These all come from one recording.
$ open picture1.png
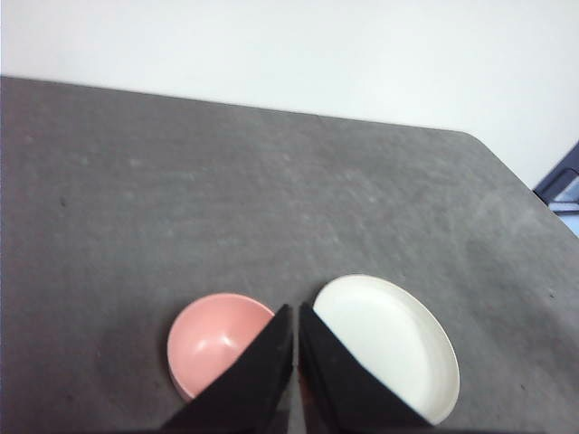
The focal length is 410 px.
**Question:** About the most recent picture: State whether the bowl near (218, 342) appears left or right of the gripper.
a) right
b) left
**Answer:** b

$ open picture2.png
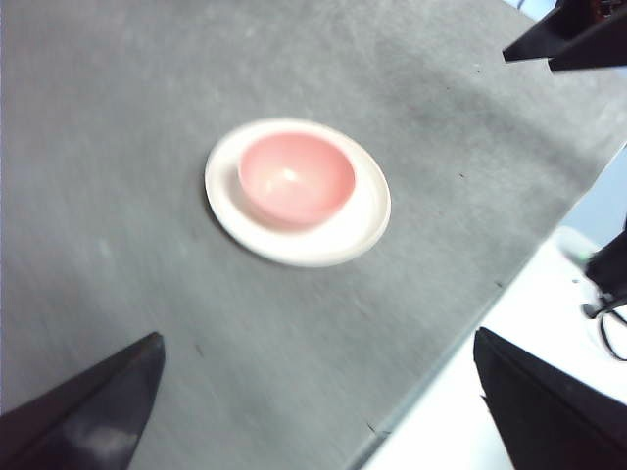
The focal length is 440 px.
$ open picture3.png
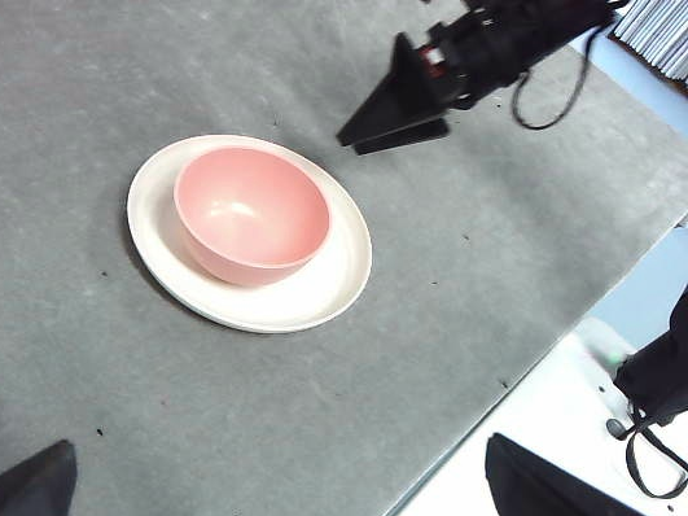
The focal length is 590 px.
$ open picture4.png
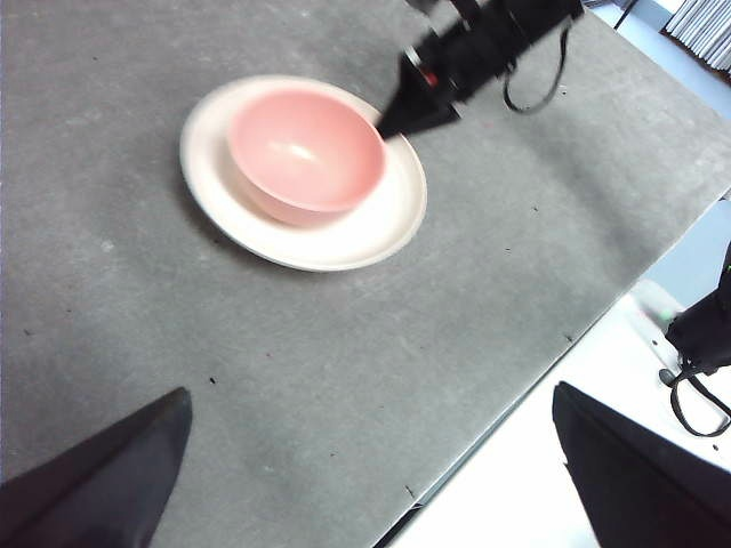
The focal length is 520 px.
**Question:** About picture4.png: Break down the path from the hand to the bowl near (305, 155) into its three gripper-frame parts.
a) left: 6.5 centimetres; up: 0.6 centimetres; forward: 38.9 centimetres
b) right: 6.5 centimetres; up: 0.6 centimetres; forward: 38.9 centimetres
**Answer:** a

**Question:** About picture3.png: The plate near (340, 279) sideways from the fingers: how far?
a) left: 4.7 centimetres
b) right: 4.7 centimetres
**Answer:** b

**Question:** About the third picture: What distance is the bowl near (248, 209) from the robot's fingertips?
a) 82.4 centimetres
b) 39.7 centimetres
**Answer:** b

